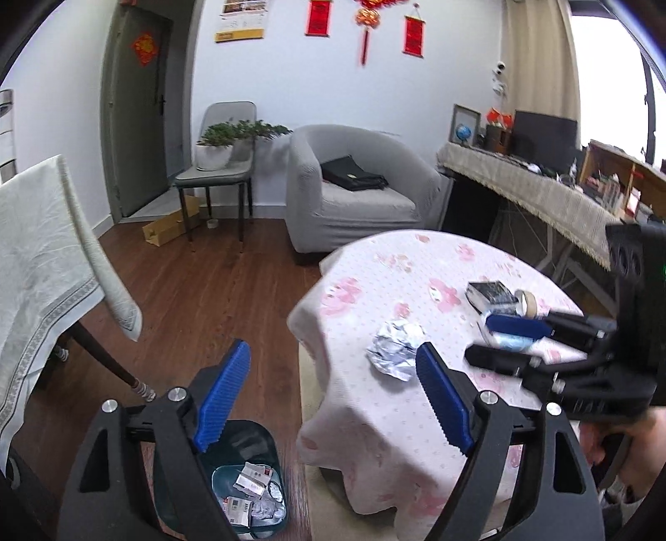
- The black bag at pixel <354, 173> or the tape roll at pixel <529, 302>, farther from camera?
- the black bag
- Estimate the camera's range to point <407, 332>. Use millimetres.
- 207 millimetres
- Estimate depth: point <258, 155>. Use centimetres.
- 149 centimetres
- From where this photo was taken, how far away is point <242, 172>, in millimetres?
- 1141 millimetres
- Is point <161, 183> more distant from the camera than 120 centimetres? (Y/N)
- Y
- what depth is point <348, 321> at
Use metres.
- 0.27 metres
